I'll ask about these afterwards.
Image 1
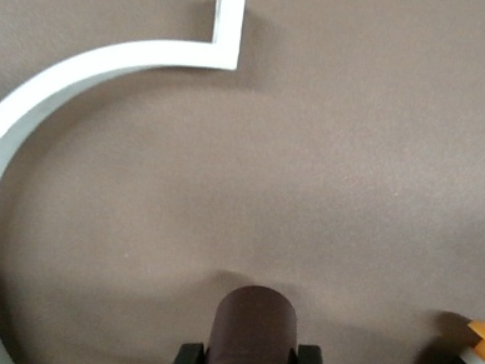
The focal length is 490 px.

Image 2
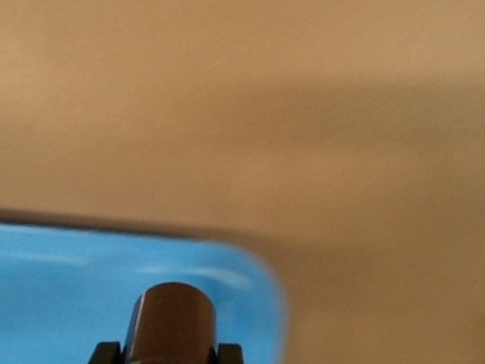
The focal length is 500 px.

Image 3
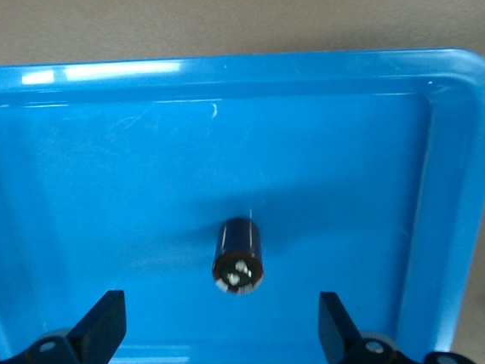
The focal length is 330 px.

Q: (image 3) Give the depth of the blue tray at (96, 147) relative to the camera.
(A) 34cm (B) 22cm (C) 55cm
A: B
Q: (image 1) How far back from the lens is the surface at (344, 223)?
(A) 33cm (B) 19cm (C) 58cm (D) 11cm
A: B
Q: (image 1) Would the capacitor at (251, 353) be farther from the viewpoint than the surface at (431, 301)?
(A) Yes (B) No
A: B
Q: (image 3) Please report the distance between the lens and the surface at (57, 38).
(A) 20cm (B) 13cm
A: A
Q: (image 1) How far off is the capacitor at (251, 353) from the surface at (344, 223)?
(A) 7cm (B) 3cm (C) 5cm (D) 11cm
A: A
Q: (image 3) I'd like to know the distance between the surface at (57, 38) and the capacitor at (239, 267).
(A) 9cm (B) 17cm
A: B
